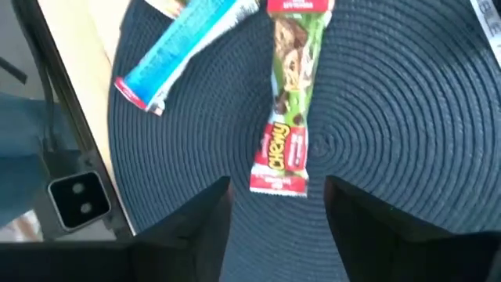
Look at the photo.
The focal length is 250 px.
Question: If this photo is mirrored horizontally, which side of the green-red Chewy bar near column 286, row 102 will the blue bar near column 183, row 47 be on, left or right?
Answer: right

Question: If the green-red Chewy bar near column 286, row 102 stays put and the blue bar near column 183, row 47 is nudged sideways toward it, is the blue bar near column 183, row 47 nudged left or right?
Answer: right

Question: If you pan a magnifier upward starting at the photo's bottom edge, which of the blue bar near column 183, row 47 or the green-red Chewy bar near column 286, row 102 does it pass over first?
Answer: the green-red Chewy bar

